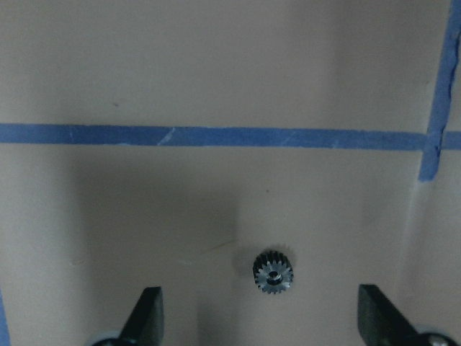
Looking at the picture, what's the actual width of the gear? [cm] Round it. 2
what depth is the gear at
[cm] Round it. 18
